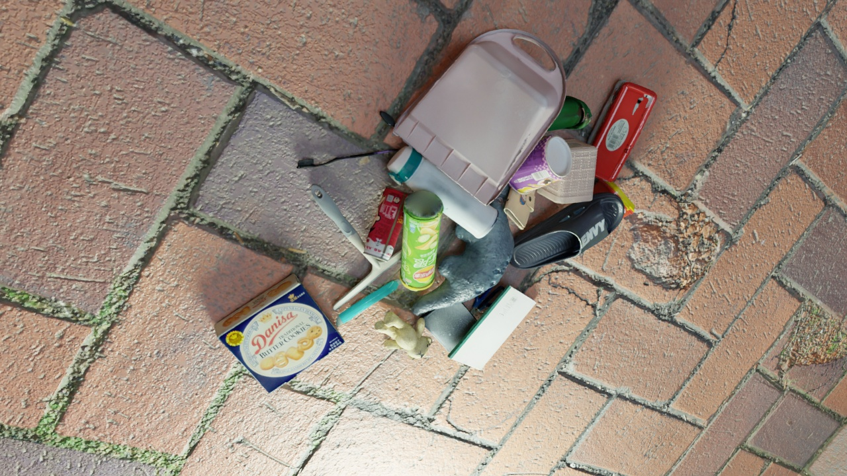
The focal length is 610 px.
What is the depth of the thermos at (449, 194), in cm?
112.7
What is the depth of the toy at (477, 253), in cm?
124.4
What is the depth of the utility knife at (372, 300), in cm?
123.2
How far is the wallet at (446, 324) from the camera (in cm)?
132.8
